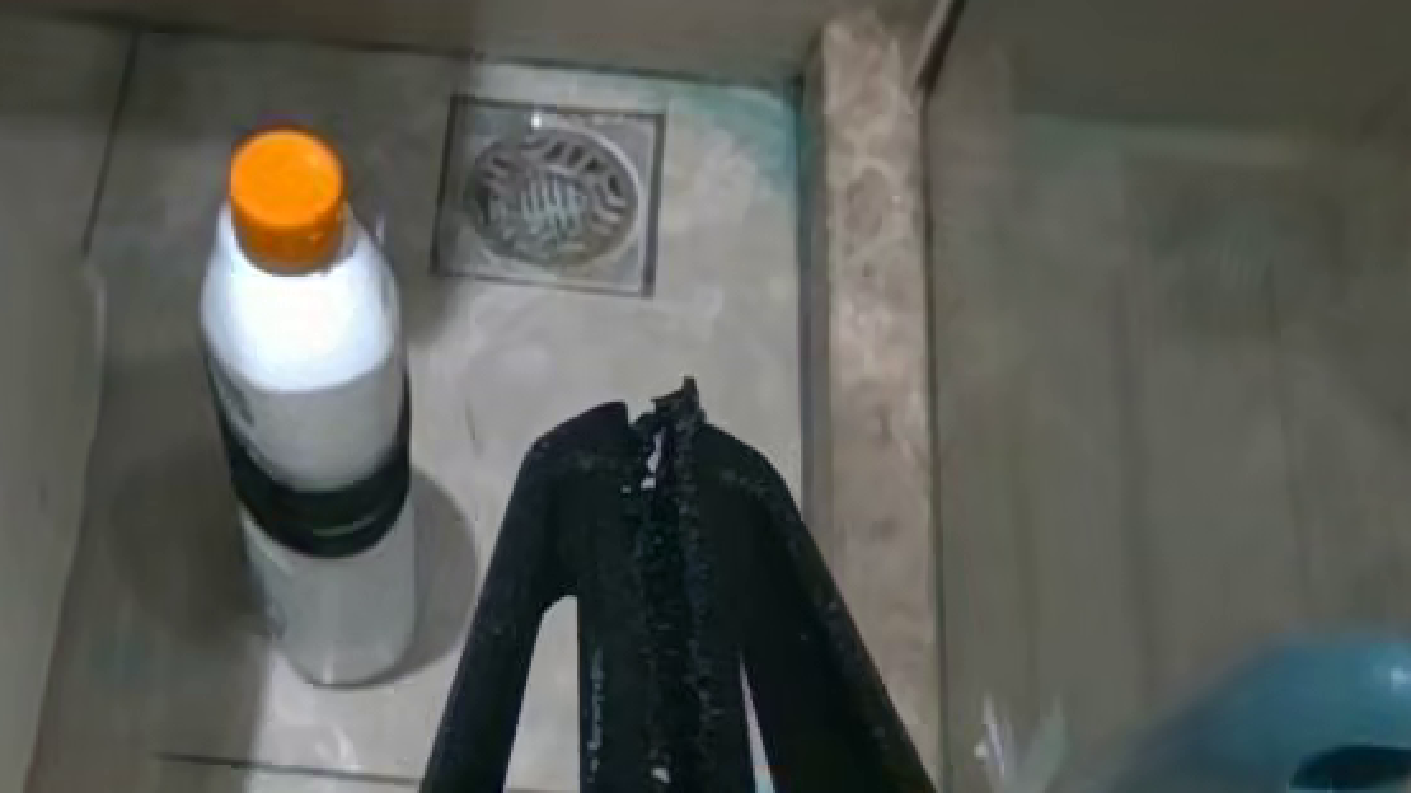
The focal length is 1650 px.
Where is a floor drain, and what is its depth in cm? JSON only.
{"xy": [547, 181], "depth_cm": 77.5}
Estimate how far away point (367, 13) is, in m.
0.780
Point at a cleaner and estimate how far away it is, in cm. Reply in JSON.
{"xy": [301, 283], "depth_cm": 45.4}
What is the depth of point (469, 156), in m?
0.779
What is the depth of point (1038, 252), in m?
0.753
